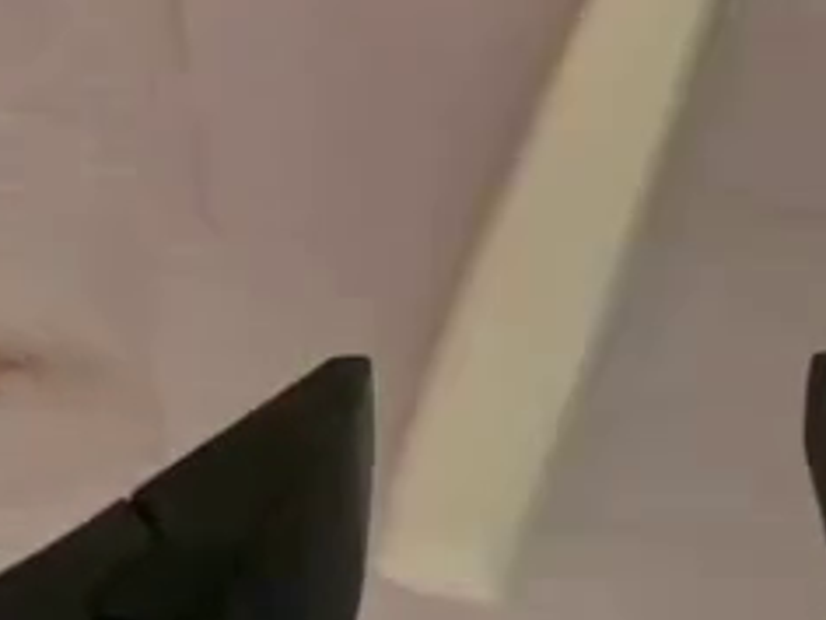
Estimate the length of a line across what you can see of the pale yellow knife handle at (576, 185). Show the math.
True size ≈ 1.7 cm
Edge pixels: (514, 162), (639, 210)
Apparent size = √((639 - 514)² + (210 - 162)²) = 134 px
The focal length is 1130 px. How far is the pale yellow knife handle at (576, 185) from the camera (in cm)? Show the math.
Distance = focal length × true size / apparent size = 1130 × 1.7 / 134 = 14.3 cm
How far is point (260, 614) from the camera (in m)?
0.070
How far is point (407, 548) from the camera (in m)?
0.161
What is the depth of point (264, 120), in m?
0.148
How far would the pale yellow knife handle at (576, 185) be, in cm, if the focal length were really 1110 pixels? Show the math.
Distance = focal length × true size / apparent size = 1110 × 1.7 / 134 = 14.1 cm
